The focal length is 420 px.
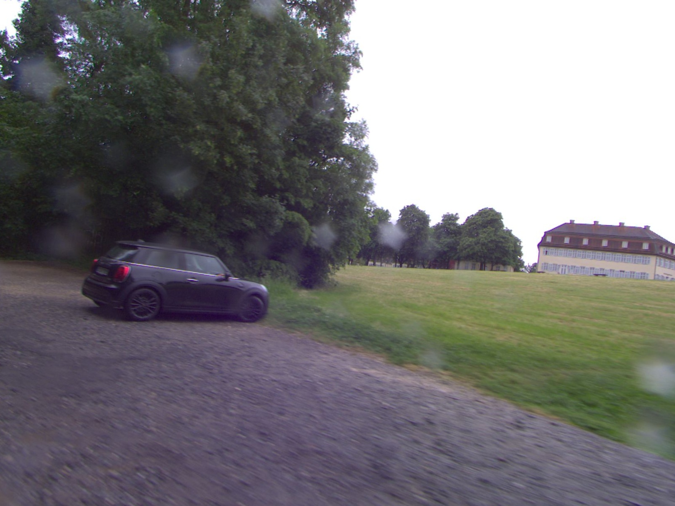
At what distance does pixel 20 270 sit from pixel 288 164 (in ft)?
31.2

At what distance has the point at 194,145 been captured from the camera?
13051mm

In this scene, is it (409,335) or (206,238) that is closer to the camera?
(409,335)

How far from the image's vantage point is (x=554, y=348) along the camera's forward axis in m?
9.79

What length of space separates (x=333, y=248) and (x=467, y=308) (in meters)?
6.98

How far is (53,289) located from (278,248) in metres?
10.6

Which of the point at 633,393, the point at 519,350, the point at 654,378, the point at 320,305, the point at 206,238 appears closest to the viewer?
the point at 633,393

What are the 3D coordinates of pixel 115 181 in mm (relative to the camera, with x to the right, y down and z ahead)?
(-7719, -2392, 14898)

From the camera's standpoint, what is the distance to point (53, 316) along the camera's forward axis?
24.2 feet

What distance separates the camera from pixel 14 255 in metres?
16.1

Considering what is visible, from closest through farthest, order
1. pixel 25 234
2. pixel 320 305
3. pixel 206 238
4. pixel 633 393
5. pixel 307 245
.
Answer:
pixel 633 393
pixel 320 305
pixel 206 238
pixel 25 234
pixel 307 245

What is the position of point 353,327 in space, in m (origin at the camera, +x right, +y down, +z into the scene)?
(0.37, 1.60, 9.21)

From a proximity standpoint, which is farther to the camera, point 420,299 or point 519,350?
point 420,299

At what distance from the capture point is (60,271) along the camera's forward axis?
1441cm

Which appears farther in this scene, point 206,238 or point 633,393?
point 206,238

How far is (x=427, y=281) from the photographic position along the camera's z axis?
31.4m

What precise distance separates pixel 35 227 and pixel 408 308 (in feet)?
55.5

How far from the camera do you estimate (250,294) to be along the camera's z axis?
31.0 ft

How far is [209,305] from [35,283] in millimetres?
5911

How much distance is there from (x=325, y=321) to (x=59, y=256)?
13.4 metres

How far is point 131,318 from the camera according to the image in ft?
24.7

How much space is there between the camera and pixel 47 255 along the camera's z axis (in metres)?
16.9

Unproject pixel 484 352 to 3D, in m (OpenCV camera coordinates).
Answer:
(2.95, 1.92, 8.20)
